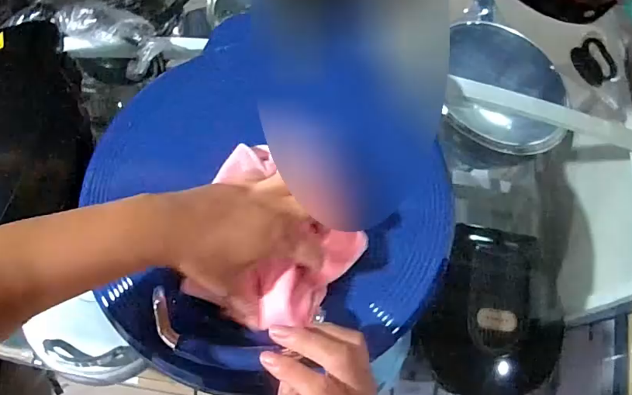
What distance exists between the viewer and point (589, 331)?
0.904 meters

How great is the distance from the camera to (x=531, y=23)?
3.252ft

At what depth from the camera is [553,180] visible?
0.991 metres

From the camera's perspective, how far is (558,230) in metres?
0.930

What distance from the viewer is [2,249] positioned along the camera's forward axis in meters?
0.241

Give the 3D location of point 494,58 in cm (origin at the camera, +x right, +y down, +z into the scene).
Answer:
(37.7, -31.9, 97.1)

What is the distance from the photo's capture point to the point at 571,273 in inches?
33.15

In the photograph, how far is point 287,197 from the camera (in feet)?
1.113

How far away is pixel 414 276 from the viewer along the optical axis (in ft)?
1.290

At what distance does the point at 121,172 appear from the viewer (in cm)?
41.6

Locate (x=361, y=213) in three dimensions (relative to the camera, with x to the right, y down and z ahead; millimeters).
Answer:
(38, 13, 402)
